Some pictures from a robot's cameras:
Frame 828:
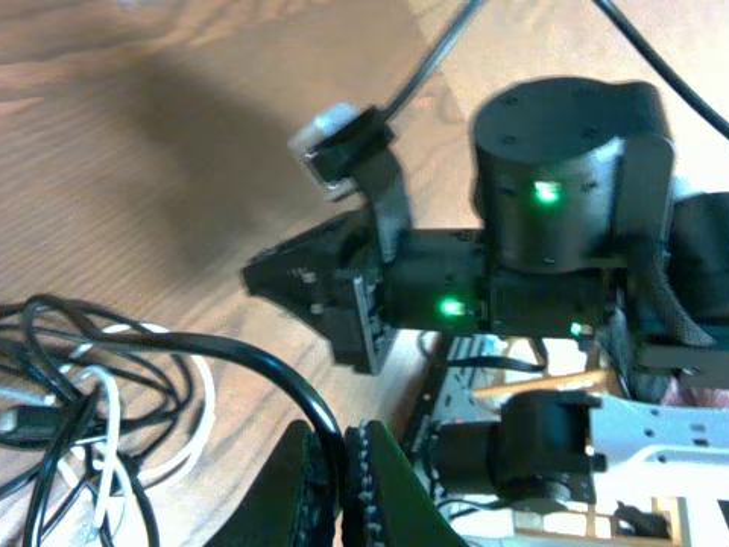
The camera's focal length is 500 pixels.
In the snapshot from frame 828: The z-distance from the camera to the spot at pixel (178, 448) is 29.3 centimetres.
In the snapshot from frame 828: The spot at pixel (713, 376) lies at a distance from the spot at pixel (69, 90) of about 37.2 centimetres.
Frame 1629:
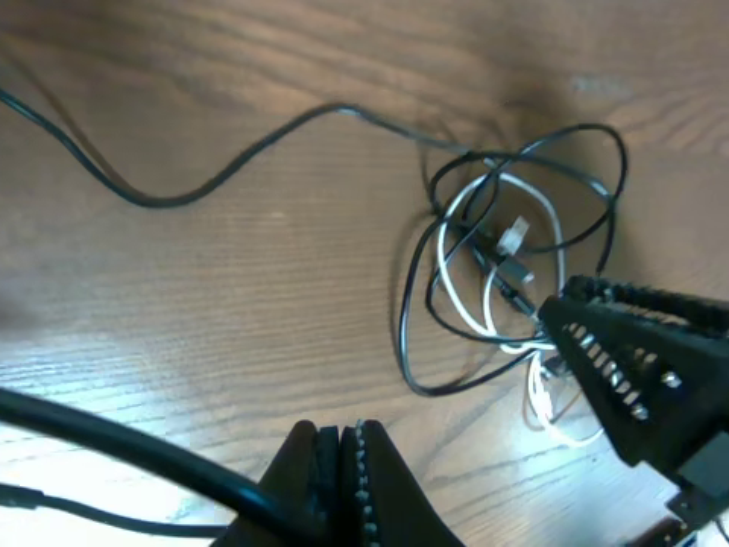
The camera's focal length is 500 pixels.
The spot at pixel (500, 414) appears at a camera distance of 36.7 centimetres.
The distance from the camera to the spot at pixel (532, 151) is 36.9 centimetres.
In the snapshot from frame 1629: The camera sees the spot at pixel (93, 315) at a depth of 20.8 centimetres.
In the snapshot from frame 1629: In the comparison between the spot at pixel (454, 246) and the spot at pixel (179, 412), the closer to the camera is the spot at pixel (179, 412).
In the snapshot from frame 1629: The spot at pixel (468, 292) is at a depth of 34.1 centimetres.
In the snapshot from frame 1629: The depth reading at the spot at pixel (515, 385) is 37.5 centimetres.
